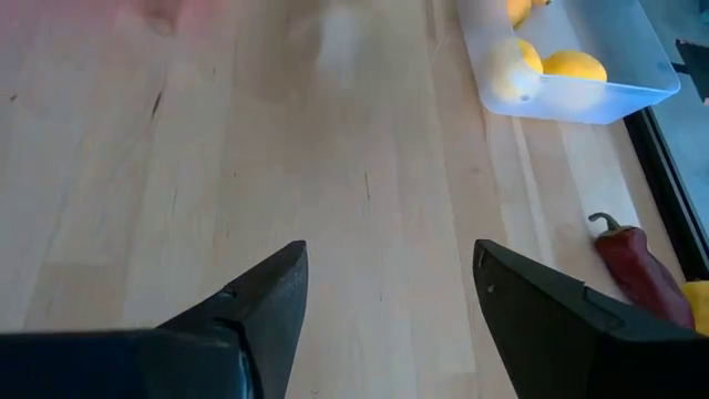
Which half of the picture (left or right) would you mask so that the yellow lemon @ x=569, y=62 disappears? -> Right.
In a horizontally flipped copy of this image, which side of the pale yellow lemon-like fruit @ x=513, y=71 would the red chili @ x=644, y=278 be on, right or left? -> Left.
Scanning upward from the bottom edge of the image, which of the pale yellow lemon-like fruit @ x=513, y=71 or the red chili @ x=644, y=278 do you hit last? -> The pale yellow lemon-like fruit.
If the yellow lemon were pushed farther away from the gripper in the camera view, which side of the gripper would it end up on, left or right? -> Right.
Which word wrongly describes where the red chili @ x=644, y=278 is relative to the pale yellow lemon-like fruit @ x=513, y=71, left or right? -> Left.
